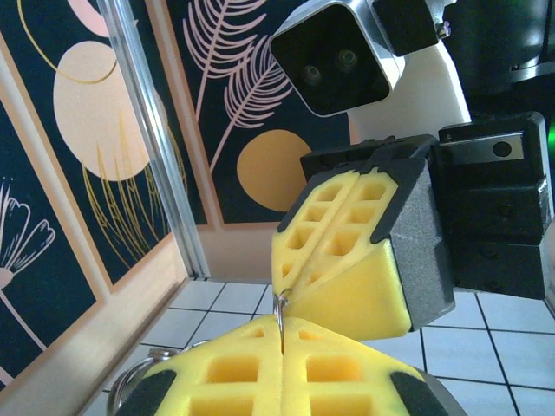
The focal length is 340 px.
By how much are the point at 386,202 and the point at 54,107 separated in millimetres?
589

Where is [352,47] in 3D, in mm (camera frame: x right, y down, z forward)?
(28, -60, 125)

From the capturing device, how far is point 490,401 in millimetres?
439

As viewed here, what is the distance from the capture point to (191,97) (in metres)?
0.695

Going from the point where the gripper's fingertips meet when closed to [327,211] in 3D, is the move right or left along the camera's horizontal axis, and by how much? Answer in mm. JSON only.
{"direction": "right", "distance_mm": 18}

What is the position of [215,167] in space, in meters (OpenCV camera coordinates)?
(-0.132, -0.093, 0.754)

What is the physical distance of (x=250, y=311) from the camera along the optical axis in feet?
2.220

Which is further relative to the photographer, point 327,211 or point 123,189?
point 123,189

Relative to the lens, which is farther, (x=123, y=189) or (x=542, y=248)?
(x=123, y=189)

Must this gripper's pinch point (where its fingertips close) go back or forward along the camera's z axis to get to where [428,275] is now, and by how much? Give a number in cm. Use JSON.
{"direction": "forward", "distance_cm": 2.2}

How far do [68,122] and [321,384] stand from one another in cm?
63.0

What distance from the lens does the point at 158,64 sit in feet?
2.236

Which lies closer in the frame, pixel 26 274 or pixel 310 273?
pixel 310 273

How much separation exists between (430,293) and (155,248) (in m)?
0.717

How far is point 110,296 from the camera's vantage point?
62.7 cm

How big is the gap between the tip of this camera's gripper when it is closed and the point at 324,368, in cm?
2.3

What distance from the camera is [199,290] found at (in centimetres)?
76.9

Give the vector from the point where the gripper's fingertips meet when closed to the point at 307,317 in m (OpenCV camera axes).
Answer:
(0.008, -0.001, 0.013)

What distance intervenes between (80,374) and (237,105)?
0.551 metres

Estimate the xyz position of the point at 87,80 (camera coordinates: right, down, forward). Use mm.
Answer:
(-329, -227, 593)

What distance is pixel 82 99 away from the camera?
584 millimetres

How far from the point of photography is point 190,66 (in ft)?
2.189

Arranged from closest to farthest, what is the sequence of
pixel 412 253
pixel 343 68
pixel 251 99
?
pixel 412 253 → pixel 343 68 → pixel 251 99

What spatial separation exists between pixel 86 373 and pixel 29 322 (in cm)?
14.6

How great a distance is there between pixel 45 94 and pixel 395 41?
1.875 feet

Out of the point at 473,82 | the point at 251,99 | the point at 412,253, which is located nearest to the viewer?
the point at 412,253

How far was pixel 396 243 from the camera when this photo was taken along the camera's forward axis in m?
0.104
